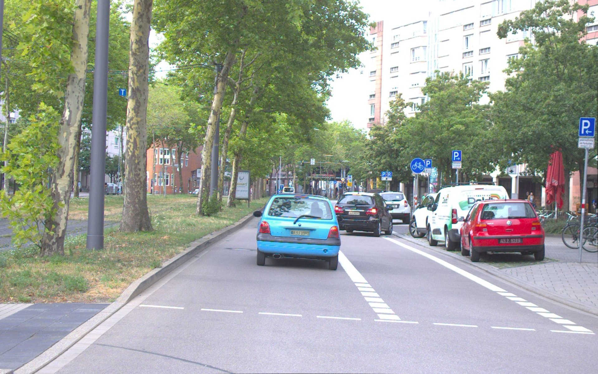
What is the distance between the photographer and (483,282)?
19.8 m

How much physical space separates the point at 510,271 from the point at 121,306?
11.3 metres

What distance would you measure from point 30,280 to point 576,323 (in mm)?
7221

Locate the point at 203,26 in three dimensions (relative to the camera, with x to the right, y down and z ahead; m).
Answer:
(-3.72, -6.23, 42.54)

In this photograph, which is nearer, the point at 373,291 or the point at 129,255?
the point at 373,291

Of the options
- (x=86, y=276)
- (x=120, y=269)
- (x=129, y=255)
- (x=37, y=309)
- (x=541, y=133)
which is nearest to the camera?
(x=37, y=309)

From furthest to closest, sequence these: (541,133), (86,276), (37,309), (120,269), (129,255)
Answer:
(541,133), (129,255), (120,269), (86,276), (37,309)

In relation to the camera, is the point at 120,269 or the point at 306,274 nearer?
the point at 120,269

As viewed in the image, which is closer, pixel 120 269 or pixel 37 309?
pixel 37 309

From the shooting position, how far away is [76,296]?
1329 centimetres

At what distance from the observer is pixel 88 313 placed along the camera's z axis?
12.2 metres

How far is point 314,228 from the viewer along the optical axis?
1936 cm

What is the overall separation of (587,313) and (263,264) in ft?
23.5

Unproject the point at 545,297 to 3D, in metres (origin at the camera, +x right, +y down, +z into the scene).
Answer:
(4.11, 1.88, 17.63)

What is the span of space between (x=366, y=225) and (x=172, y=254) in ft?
63.3

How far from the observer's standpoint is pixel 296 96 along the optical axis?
7409cm

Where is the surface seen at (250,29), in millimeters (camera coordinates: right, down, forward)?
(-1904, -6242, 43587)

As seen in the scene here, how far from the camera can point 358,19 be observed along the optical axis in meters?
45.0

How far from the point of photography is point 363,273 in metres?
20.2

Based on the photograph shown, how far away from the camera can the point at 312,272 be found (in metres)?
19.5

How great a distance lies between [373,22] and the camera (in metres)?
45.3

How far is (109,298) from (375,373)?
5099 mm

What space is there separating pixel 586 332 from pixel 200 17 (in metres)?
34.2
